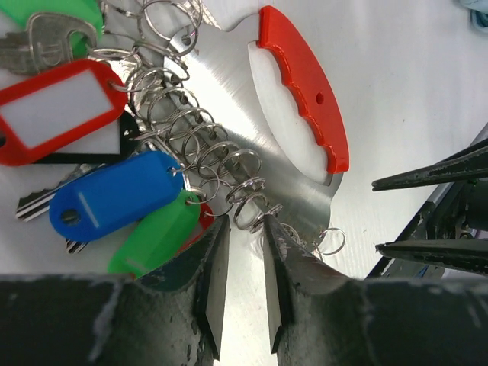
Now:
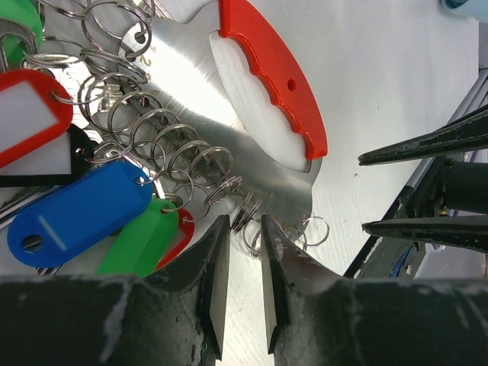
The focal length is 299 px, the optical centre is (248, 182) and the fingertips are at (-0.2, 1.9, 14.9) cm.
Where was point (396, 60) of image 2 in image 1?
[423, 76]
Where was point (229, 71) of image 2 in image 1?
[263, 79]
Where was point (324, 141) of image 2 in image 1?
[346, 156]
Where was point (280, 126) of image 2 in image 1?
[306, 137]
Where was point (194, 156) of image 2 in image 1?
[224, 156]
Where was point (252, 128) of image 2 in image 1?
[279, 136]
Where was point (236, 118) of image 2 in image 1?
[265, 125]
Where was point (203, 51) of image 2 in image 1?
[241, 58]
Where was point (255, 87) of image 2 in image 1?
[285, 97]
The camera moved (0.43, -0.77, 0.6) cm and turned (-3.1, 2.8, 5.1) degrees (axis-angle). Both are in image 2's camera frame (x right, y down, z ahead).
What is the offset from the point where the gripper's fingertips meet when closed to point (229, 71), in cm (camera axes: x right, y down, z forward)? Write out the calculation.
Match in image 1: (263, 79)
Lens distortion: small
Without the rotation = (263, 79) rotated by (3.1, -2.8, -5.1) degrees = (238, 60)
Parallax in y = 60 − 71 = -11 px
Pixels from centre = 60 − 182 = -122 px
Depth = (focal length × move down − pixels from centre × move ahead) ÷ parallax = (299 × (-0.77) − (-122) × 0.6) ÷ (-11) = (-230.23 − (-73.2)) ÷ (-11) = -157.03 ÷ (-11) = 14.3 cm
Right of the camera = (x − centre x) × depth ÷ focal length = (229 − 248) × 14.3 ÷ 299 = -0.9 cm
Down from the camera = (y − centre y) × depth ÷ focal length = (71 − 182) × 14.3 ÷ 299 = -5.3 cm
Offset = (right, down, depth) − fingertips = (-0.9, -5.3, 14.3) − (-0.2, 1.9, 14.9) = (-0.7, -7.2, -0.6) cm
Between the fingers? no
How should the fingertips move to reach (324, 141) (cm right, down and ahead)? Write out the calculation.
Match in image 1: (346, 156)
Lens distortion: small
Without the rotation = (346, 156) rotated by (3.1, -2.8, -5.1) degrees = (327, 132)
Parallax in y = 132 − 141 = -9 px, too small to triangulate
Depth by eye ≈ 20.3 cm
Right of the camera = (x − centre x) × depth ÷ focal length = (324 − 248) × 20.3 ÷ 299 = 5.2 cm
Down from the camera = (y − centre y) × depth ÷ focal length = (141 − 182) × 20.3 ÷ 299 = -2.8 cm
Offset = (right, down, depth) − fingertips = (5.2, -2.8, 20.3) − (-0.2, 1.9, 14.9) = (5.4, -4.7, 5.4) cm
Between the fingers? no
